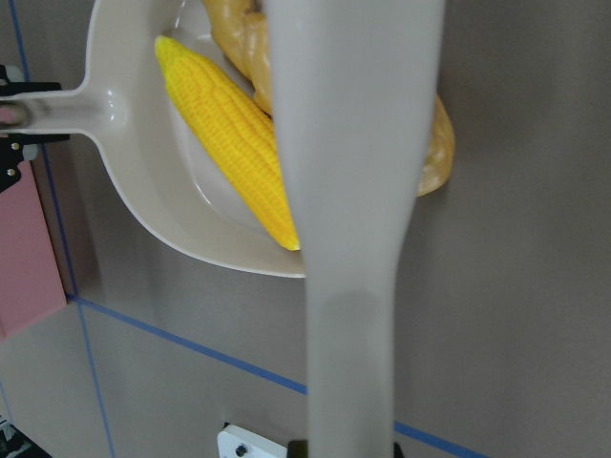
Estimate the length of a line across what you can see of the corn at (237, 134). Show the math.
Physical span ≈ 4.9 cm
Edges: (211, 155), (266, 114)
Span in the image = √((266 − 211)² + (155 − 114)²) = 69 px
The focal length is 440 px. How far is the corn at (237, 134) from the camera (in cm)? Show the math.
Distance = focal length × physical span ÷ span in the image = 440 × 4.9 ÷ 69 = 31.2 cm
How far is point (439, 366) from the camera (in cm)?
31.6
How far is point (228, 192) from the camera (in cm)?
34.6
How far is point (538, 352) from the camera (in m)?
0.274
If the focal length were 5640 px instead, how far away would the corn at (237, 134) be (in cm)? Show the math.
Distance = focal length × physical span ÷ span in the image = 5640 × 4.9 ÷ 69 = 400.5 cm
